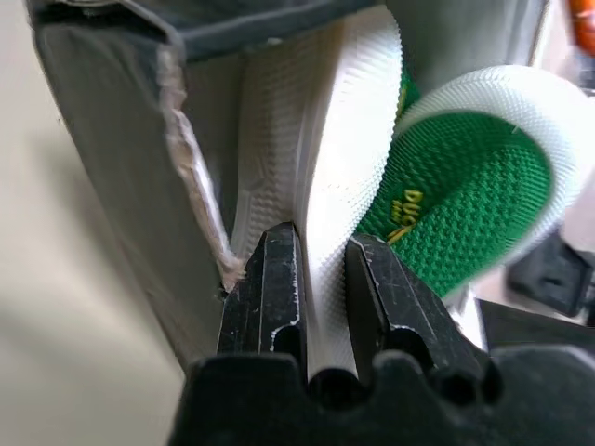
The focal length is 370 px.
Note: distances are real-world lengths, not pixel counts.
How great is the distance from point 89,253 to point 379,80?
12.9cm

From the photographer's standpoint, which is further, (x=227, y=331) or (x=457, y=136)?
(x=457, y=136)

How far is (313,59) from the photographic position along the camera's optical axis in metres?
0.080

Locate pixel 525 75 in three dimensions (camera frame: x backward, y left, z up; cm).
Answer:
(-10.4, -6.7, 4.2)

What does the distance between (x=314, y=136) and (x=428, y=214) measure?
4.7 centimetres

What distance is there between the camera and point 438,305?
0.221 ft

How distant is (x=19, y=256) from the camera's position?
0.436ft

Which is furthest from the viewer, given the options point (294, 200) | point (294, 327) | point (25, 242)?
point (25, 242)

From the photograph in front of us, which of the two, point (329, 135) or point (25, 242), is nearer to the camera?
point (329, 135)

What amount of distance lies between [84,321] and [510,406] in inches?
5.94

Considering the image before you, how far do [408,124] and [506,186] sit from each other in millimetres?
34

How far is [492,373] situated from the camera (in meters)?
0.058

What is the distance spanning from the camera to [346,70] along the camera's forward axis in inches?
3.13

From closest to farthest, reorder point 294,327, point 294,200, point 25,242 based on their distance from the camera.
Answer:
point 294,327
point 294,200
point 25,242

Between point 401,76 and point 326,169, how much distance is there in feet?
0.120

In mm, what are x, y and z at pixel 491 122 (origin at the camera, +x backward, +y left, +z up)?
(-104, -57, 29)

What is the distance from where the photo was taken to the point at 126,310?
6.18 inches

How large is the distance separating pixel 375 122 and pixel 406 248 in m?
0.040

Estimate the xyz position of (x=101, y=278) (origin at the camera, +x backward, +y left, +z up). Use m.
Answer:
(-0.151, 0.079, -0.023)

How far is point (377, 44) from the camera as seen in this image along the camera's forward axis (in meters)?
0.082

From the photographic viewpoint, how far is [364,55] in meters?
0.081

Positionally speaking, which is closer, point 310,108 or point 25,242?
point 310,108

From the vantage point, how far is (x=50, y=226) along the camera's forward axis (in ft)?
0.454
